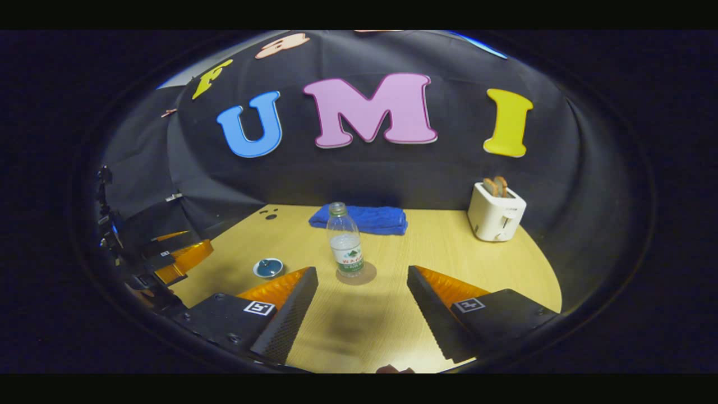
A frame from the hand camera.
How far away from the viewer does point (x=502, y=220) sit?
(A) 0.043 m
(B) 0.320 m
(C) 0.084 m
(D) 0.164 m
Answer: B
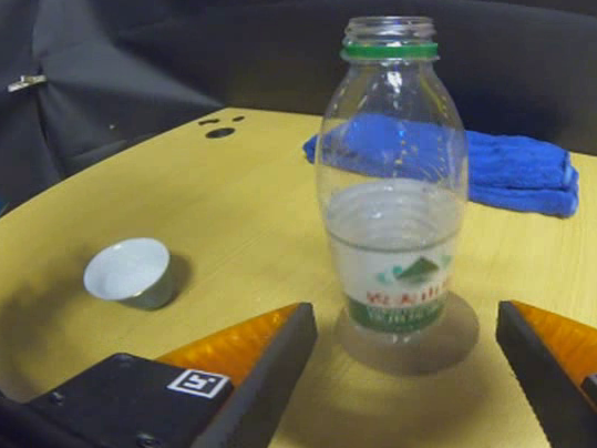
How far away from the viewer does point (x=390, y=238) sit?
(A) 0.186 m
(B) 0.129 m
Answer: B
